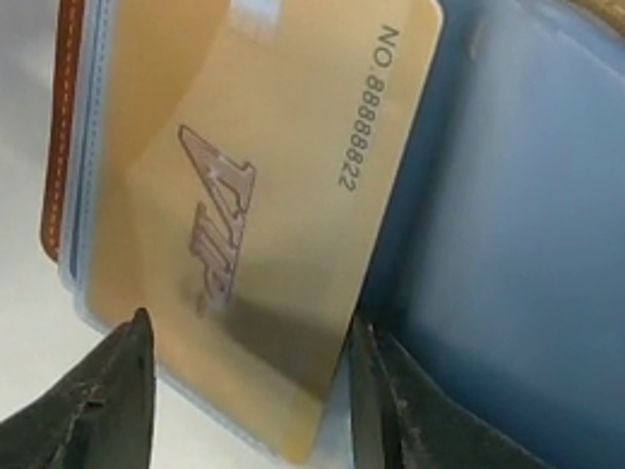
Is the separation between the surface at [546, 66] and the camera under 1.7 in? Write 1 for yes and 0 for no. 0
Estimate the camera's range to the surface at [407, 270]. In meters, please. The surface at [407, 270] sits about 0.133 m away.
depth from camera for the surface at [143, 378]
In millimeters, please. 134 mm from the camera.
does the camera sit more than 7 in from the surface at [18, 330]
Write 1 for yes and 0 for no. 1
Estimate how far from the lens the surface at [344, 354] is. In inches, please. Somewhere near 5.7 in.
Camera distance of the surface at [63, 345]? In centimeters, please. About 22.1 cm from the camera.
